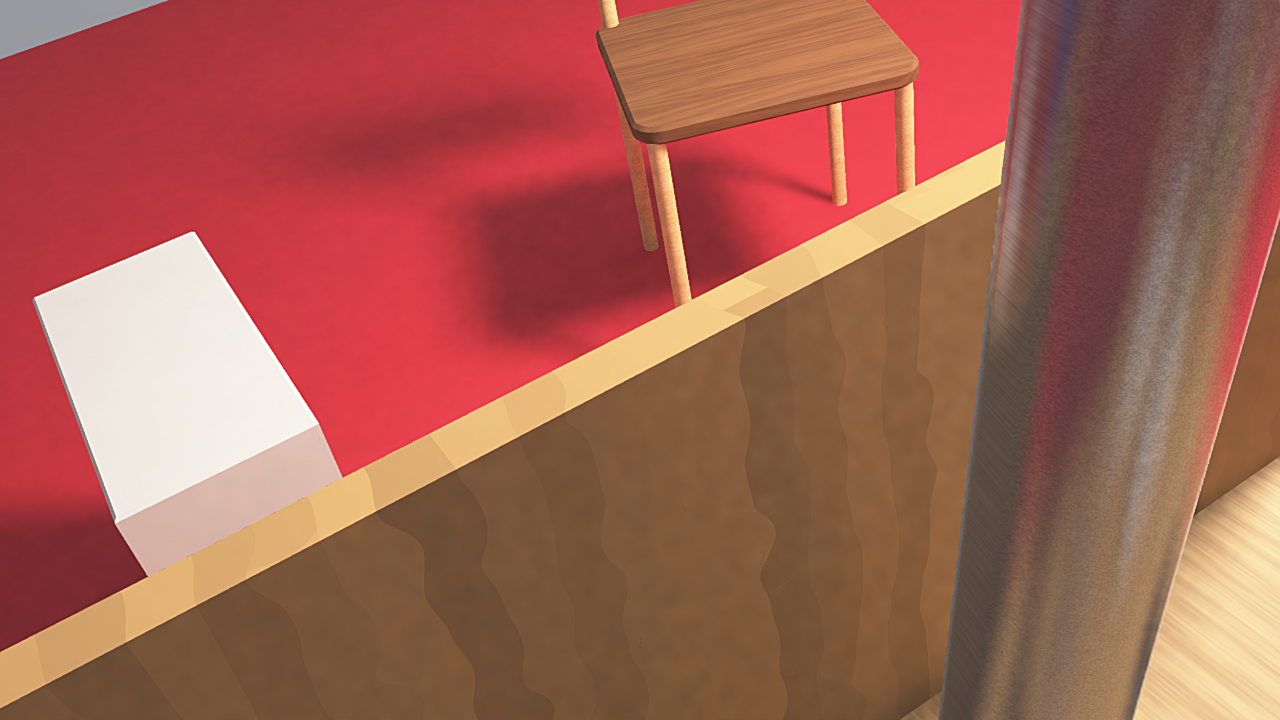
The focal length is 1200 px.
In the depth comparison of pixel (105, 638) and pixel (1191, 128), the closer one is pixel (1191, 128).
Comparing pixel (1014, 8) with pixel (60, 645), the object at greater depth is pixel (1014, 8).
The distance between the lens and pixel (578, 123) is 2783 millimeters.
In this image, the depth of pixel (1079, 664) is roughly 275 millimeters.
The distance separating pixel (1191, 128) and pixel (60, 645) is roughly 297 millimeters.
The scene depth at pixel (1065, 704) is 285 millimeters.
